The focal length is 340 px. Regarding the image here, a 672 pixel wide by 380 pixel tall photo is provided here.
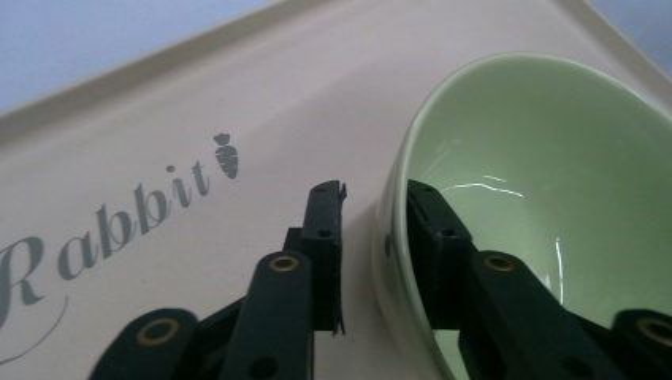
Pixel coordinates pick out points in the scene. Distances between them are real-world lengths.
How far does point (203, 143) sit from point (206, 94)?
2.3 centimetres

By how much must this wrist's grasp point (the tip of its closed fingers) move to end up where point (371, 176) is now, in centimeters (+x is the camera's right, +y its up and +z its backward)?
(0.5, 1.2, -3.7)

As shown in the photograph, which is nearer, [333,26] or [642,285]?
[642,285]

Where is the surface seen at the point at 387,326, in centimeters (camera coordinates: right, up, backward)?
(2.0, -5.1, -12.7)

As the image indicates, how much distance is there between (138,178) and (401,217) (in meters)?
0.100

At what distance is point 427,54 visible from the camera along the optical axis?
18.6 cm

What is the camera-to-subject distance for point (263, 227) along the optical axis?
12.9cm

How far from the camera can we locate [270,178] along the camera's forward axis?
0.137 m

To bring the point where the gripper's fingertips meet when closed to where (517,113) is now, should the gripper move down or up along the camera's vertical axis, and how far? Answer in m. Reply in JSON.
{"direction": "up", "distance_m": 0.032}

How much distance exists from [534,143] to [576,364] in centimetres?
9.5

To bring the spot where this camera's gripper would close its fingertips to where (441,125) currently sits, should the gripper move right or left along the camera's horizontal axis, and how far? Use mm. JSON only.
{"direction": "right", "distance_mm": 23}

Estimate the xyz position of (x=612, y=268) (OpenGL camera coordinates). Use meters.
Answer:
(0.097, -0.028, -0.119)

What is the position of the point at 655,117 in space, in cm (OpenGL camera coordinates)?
(9.0, 2.0, -9.6)

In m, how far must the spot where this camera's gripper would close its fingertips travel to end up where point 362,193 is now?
0.033

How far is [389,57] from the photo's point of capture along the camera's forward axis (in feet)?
0.586

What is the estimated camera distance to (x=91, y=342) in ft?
0.338

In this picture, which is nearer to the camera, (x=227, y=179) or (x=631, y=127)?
(x=631, y=127)

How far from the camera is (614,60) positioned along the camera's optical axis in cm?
22.7

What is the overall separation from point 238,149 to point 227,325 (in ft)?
0.277

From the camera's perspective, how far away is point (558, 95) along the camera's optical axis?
102mm

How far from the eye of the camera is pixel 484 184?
14.0 cm

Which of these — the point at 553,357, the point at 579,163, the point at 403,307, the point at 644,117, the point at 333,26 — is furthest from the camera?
the point at 333,26

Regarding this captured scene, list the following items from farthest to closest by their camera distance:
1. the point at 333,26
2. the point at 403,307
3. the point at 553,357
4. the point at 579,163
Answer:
1. the point at 333,26
2. the point at 579,163
3. the point at 403,307
4. the point at 553,357

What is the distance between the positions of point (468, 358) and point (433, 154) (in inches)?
2.84

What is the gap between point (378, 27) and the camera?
0.185 metres

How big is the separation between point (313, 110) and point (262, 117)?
23mm

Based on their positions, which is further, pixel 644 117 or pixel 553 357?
pixel 644 117
